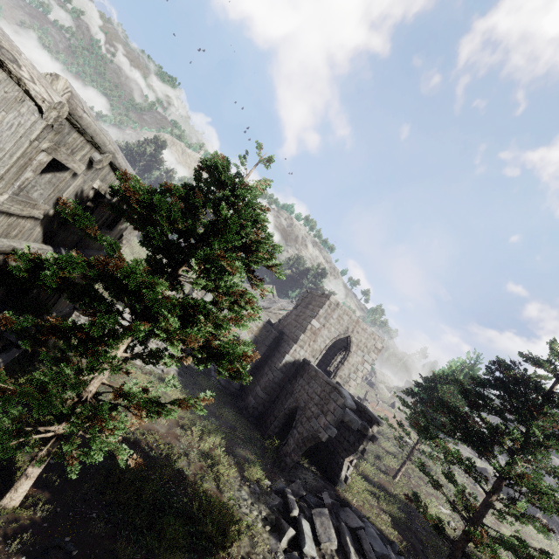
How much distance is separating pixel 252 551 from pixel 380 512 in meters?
9.38

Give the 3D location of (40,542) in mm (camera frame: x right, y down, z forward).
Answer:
(-5225, 5760, 6113)

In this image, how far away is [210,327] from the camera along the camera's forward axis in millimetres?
6730

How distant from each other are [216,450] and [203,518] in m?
4.04

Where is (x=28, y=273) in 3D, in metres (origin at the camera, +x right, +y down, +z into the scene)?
(-4.65, -0.11, 5.18)

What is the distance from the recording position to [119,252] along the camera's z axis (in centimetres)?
636

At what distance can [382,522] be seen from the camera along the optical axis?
1385cm

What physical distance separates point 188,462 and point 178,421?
9.63ft

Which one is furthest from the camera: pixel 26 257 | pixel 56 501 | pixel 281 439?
pixel 281 439

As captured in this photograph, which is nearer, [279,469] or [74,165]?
[74,165]

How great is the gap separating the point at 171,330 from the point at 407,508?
19.8 meters

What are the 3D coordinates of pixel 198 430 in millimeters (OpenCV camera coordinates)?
(-3803, 7092, 13156)

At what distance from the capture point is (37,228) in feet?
19.9

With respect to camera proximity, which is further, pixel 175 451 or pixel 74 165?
pixel 175 451

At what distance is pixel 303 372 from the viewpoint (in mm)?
17906

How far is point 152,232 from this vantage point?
627 centimetres

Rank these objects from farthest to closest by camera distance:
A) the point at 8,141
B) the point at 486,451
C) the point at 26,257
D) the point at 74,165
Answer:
1. the point at 486,451
2. the point at 74,165
3. the point at 26,257
4. the point at 8,141

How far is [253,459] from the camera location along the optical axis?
1361 centimetres

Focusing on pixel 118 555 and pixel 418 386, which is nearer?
pixel 118 555

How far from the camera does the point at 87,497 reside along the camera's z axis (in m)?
7.80

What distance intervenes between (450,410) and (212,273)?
1098 centimetres

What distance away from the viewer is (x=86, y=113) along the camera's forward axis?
199 inches

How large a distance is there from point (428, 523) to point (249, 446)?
1192cm
